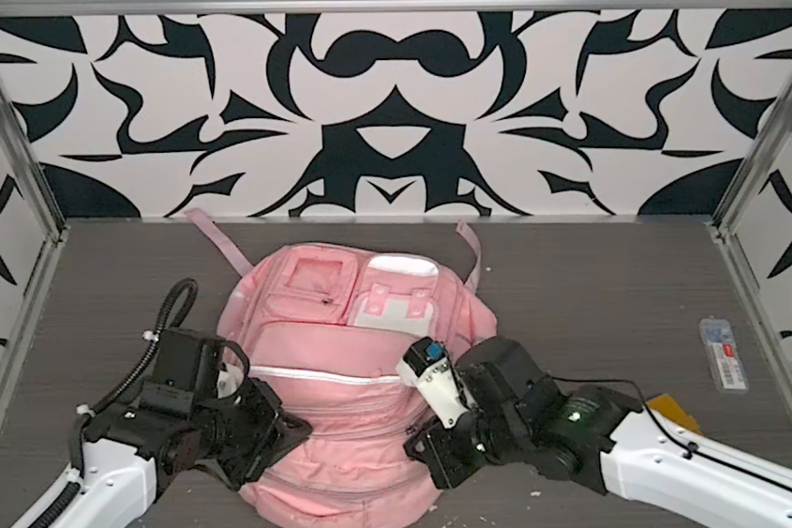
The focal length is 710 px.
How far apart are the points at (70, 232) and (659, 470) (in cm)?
105.6
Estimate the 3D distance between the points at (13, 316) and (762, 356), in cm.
119.0
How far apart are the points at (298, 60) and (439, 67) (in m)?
0.211
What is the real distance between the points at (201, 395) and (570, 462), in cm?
34.2
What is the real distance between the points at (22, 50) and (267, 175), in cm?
40.9
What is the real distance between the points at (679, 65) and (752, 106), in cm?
15.0
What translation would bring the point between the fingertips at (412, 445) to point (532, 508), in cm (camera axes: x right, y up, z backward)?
16.1, -10.0, -8.8
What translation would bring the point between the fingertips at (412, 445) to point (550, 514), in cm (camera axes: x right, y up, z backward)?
18.3, -10.6, -8.6
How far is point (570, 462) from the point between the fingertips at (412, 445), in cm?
26.7
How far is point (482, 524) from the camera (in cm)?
90.1
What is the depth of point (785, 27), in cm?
102.4
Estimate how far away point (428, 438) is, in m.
0.717
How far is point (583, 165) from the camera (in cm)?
121.6
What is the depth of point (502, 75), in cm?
108.2
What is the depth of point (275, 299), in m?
1.011
